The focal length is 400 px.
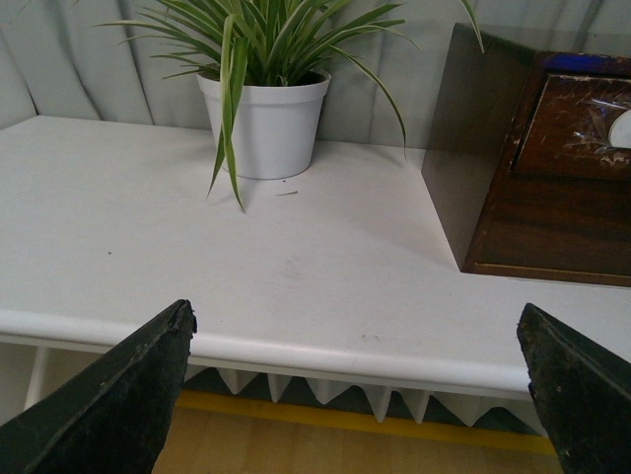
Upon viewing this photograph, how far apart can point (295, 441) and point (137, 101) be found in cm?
89.8

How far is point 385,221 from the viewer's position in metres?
0.496

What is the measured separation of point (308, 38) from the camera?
0.511 m

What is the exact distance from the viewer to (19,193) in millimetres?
514

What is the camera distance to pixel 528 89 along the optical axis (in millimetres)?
304

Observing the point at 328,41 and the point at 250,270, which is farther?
the point at 328,41

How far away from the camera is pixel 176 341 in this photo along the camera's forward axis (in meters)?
0.089

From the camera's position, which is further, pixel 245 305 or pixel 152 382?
pixel 245 305

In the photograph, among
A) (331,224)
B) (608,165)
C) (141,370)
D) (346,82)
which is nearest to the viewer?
(141,370)

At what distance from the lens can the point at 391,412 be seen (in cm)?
111.9

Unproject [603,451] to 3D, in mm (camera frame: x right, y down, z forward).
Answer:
(54, 39, 73)

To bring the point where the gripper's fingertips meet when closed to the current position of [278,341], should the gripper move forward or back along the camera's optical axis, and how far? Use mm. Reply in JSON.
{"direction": "forward", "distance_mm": 222}

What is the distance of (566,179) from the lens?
0.339 metres

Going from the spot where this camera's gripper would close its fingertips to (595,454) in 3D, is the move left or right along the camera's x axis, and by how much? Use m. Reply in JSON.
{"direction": "right", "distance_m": 0.044}

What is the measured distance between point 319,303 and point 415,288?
0.321 feet

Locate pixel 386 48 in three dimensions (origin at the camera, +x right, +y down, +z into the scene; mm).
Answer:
(110, -296, 599)

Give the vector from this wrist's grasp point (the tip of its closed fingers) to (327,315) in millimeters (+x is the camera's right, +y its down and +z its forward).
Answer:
(1, 47, 250)

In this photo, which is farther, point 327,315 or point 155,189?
point 155,189

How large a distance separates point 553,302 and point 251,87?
0.403 meters

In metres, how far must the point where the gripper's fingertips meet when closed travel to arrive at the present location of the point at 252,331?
0.245

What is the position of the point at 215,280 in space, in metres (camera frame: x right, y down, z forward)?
(-0.098, 0.038, 0.385)

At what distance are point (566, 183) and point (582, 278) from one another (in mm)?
117

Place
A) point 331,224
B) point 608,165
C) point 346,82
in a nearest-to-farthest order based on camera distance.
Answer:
point 608,165 < point 331,224 < point 346,82

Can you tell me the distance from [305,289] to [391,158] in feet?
1.216

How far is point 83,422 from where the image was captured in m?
0.061

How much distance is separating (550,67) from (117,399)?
350 mm

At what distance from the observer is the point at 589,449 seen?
77 mm
